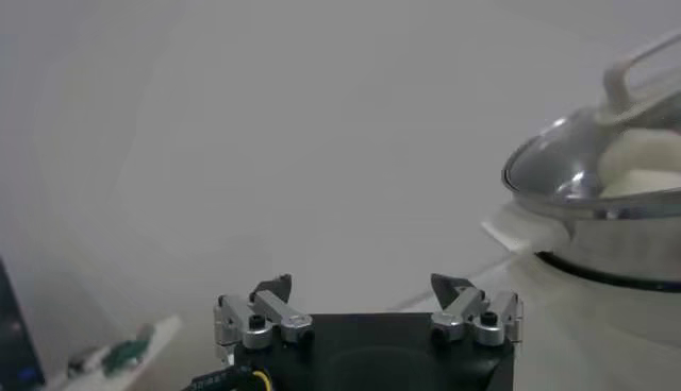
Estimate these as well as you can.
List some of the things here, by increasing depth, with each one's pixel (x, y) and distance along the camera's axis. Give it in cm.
- white food item: [642, 159], 32.9 cm
- white pot with lid: [597, 193], 36.8 cm
- green object: [128, 354], 47.1 cm

